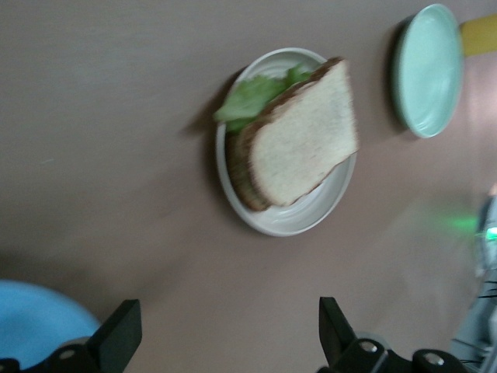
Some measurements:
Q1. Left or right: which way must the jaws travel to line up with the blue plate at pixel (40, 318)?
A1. left

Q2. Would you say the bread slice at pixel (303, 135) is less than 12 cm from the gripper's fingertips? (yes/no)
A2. no

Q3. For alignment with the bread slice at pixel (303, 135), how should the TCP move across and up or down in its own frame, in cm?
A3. right: 6.1 cm / up: 10.3 cm

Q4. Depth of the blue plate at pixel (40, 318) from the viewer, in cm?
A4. 21.9 cm

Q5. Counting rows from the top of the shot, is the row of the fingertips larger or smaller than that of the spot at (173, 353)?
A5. smaller

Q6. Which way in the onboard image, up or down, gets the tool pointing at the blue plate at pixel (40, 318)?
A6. down

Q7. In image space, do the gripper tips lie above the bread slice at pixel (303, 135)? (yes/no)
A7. no

